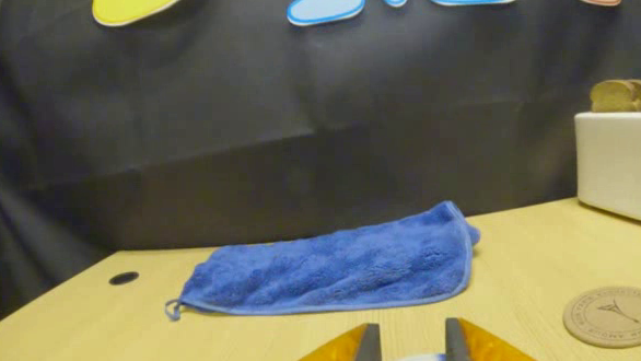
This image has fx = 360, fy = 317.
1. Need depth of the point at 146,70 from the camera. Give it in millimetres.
591 millimetres.
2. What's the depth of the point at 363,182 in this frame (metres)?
0.58 metres.
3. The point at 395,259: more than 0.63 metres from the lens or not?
No.
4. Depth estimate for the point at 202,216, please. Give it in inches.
25 inches.
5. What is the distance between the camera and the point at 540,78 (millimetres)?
491 millimetres.
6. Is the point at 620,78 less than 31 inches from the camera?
Yes.
